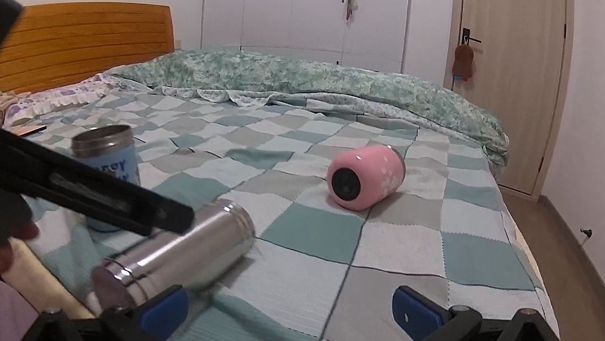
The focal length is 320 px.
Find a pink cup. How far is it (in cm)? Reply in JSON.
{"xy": [362, 176], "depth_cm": 39.5}
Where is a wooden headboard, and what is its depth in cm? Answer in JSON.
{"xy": [57, 44], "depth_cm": 119.3}
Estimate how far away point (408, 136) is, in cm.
82.6
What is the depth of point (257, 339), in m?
0.21
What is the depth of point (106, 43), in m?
1.51
